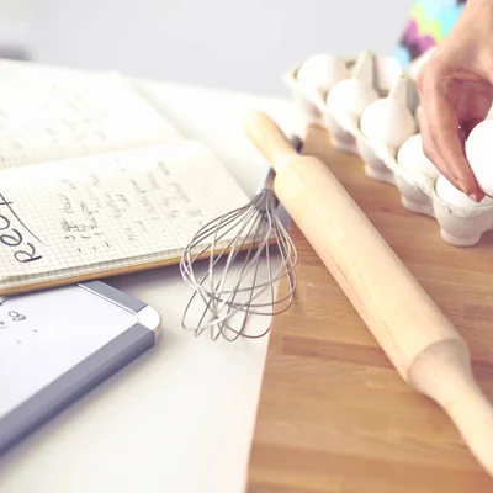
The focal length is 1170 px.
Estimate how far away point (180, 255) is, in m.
0.81
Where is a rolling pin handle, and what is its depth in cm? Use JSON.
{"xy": [471, 411], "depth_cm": 67.6}
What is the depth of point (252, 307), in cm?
79.9
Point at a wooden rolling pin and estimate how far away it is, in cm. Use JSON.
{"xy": [390, 300], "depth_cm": 73.5}
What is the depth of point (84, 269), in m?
0.78
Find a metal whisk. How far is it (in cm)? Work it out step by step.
Position in the image: (239, 266)
Edge pixels: (212, 338), (298, 143)
Apparent size = sqrt((298 - 212)**2 + (338 - 143)**2) = 213 px
Physical size ~ 15.0 cm
Depth = focal length * physical size / apparent size = 1170 * 15.0 / 213 = 82.4 cm
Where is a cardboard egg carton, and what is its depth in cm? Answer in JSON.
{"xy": [386, 154], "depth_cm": 87.0}
